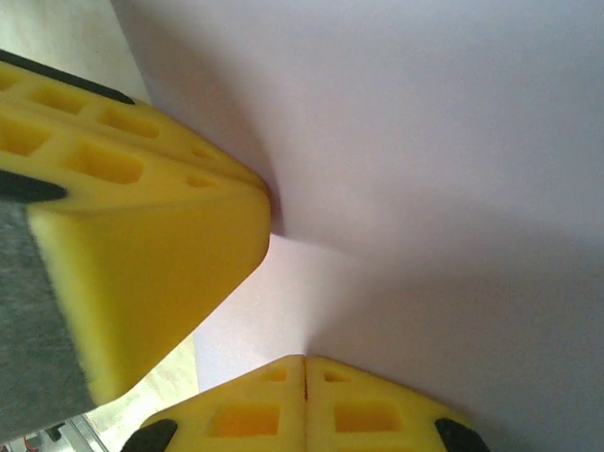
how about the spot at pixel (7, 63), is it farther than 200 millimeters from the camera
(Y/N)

N

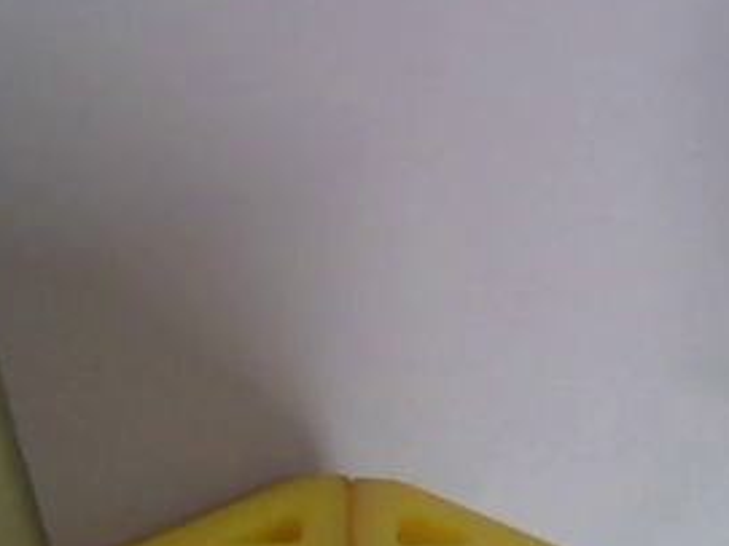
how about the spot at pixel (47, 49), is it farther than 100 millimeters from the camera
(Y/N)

N

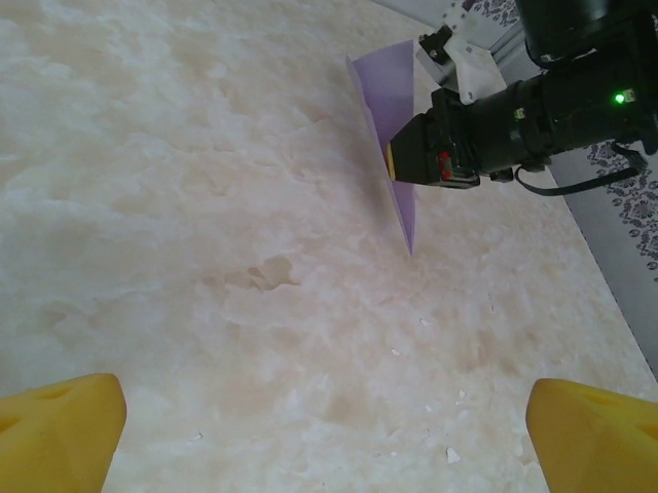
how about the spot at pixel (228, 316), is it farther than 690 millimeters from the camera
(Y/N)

N

